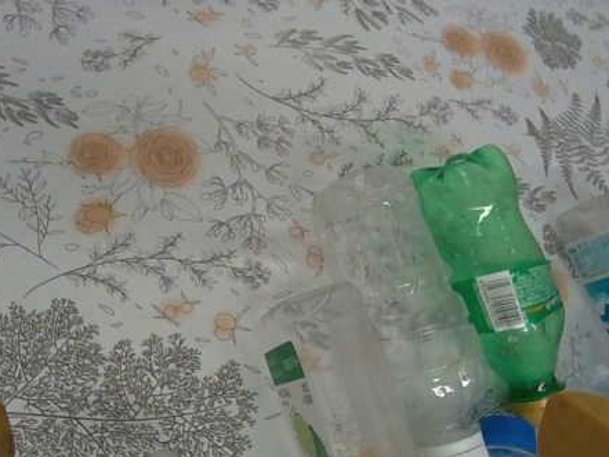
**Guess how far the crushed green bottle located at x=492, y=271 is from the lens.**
30.2 cm

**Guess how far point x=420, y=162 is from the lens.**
38.2 cm

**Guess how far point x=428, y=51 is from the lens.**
42.3 cm

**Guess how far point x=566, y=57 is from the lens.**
47.4 cm

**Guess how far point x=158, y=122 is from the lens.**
32.6 cm

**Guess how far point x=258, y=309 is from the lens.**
30.7 cm

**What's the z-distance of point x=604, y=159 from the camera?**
44.3 cm

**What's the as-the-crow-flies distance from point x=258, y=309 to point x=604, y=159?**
31.1 cm

